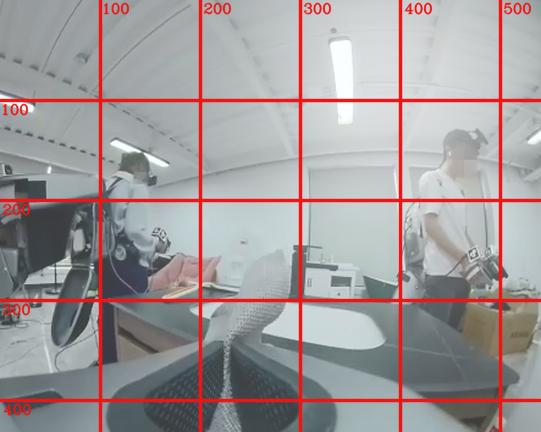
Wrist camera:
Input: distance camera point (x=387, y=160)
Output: 3.2 m
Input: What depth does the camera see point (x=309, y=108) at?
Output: 2.5 m
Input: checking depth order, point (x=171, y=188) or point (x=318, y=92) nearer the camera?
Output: point (x=318, y=92)
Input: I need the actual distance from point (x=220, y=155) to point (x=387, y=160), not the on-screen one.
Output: 3.1 m
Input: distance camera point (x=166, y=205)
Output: 4.3 m
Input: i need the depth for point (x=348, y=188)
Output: 3.3 m
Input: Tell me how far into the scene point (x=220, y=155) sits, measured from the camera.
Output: 3.7 m
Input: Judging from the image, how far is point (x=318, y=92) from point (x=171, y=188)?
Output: 4.0 m
